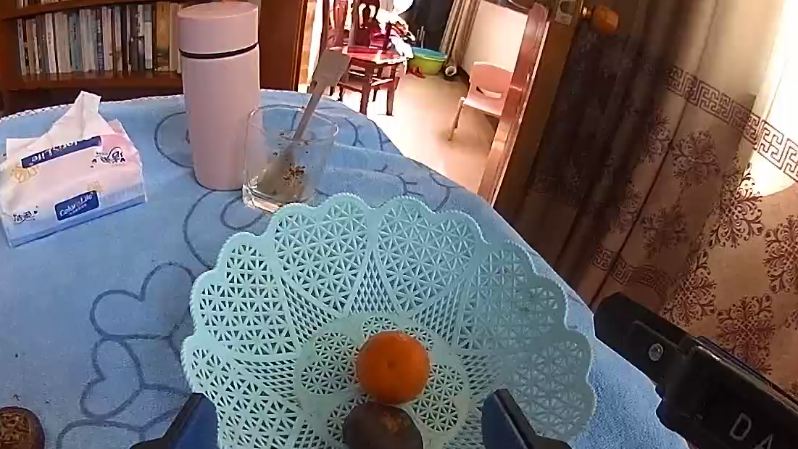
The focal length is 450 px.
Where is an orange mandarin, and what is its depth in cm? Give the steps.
Location: (392, 366)
Edge pixels: (354, 368), (430, 368)
Apparent span = 430 - 354 = 76 px
Physical span ~ 4.0 cm
Depth = focal length * physical span / apparent span = 450 * 4.0 / 76 = 23.7 cm
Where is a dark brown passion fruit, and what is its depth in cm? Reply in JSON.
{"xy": [383, 437], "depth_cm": 19.7}
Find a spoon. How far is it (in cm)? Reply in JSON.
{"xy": [289, 162], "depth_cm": 32.8}
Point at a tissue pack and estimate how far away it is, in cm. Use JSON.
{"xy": [68, 176], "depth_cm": 29.0}
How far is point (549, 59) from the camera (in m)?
0.58
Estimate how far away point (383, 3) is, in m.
2.60
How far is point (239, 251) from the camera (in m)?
0.25
